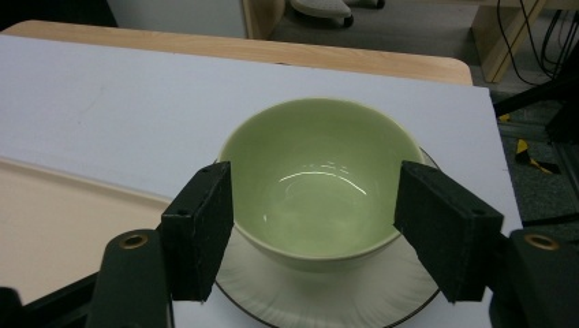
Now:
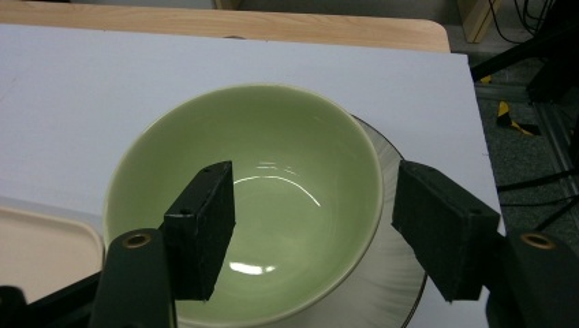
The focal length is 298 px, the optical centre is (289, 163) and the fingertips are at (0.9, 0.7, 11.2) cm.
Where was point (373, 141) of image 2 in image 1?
[418, 147]
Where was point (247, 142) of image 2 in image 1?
[312, 145]
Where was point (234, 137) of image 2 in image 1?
[302, 140]
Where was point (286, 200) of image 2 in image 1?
[340, 193]
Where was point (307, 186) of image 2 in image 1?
[358, 183]
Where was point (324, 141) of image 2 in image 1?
[376, 144]
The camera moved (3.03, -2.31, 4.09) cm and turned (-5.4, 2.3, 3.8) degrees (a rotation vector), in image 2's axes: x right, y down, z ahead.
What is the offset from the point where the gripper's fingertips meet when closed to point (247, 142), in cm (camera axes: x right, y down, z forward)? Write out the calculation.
Match in image 1: (312, 145)
Lens distortion: small
With the camera's turn undone = (312, 145) rotated by (5.4, -2.3, -3.8) degrees = (298, 116)
Parallax in x = 298 − 247 = 51 px
Pixels from centre = 298 − 289 = 9 px
Depth = (focal length × move right − pixels from centre × move ahead) ÷ parallax = (298 × 3.03 − 9 × 4.09) ÷ 51 = (902.94 − 36.81) ÷ 51 = 866.13 ÷ 51 = 17.0 cm
Right of the camera = (x − centre x) × depth ÷ focal length = (247 − 289) × 17.0 ÷ 298 = -2.4 cm
Down from the camera = (y − centre y) × depth ÷ focal length = (142 − 163) × 17.0 ÷ 298 = -1.2 cm
From the fingertips = (right, down, depth) − fingertips = (-2.4, -1.2, 17.0) − (0.9, 0.7, 11.2) = (-3.3, -1.9, 5.8) cm
Between the fingers? no
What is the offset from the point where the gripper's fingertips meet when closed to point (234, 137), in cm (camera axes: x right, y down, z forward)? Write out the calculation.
Match in image 1: (302, 140)
Lens distortion: small
With the camera's turn undone = (302, 140) rotated by (5.4, -2.3, -3.8) degrees = (288, 111)
Parallax in x = 288 − 234 = 54 px
Pixels from centre = 288 − 289 = -1 px
Depth = (focal length × move right − pixels from centre × move ahead) ÷ parallax = (298 × 3.03 − (-1) × 4.09) ÷ 54 = (902.94 − (-4.09)) ÷ 54 = 907.03 ÷ 54 = 16.8 cm
Right of the camera = (x − centre x) × depth ÷ focal length = (234 − 289) × 16.8 ÷ 298 = -3.1 cm
Down from the camera = (y − centre y) × depth ÷ focal length = (137 − 163) × 16.8 ÷ 298 = -1.5 cm
From the fingertips = (right, down, depth) − fingertips = (-3.1, -1.5, 16.8) − (0.9, 0.7, 11.2) = (-4.0, -2.2, 5.6) cm
Between the fingers? no
